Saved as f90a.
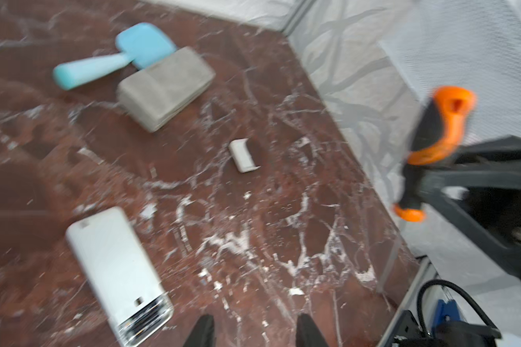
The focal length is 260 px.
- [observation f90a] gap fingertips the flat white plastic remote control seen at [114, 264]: 23.1 cm
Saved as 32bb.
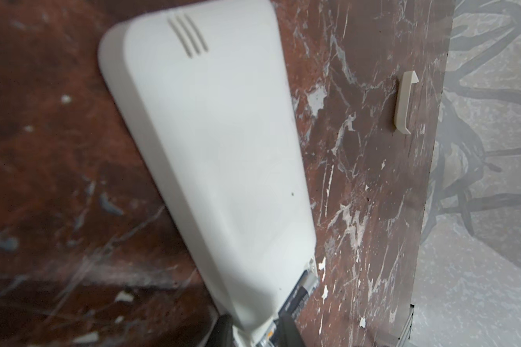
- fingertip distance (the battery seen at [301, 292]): 2.9 cm
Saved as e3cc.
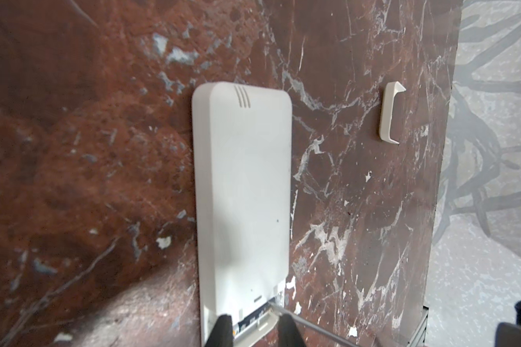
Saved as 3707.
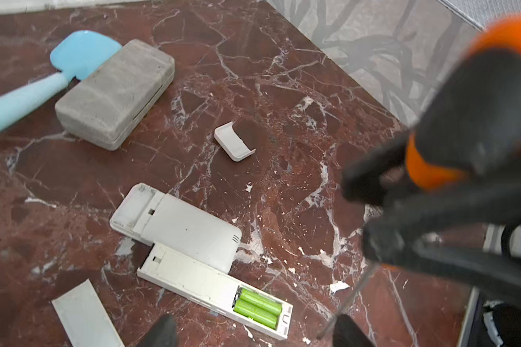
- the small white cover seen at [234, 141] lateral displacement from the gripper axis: 2.7 cm left
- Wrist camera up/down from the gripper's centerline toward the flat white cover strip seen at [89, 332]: down
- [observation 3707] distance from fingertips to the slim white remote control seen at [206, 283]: 16.9 cm
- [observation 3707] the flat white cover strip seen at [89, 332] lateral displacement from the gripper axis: 13.8 cm left
